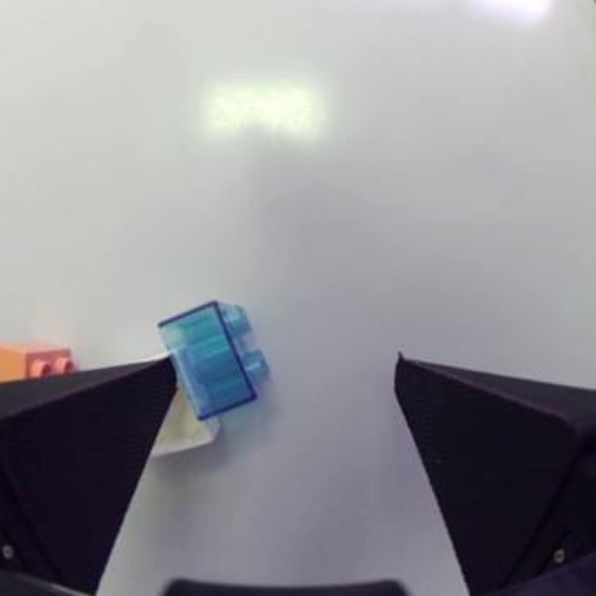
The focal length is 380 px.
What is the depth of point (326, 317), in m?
0.136
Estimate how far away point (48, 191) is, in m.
0.142
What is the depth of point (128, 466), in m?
0.074
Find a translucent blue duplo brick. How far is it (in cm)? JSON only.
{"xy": [214, 360], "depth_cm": 10.5}
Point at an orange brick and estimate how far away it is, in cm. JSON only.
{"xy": [28, 360], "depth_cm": 10.4}
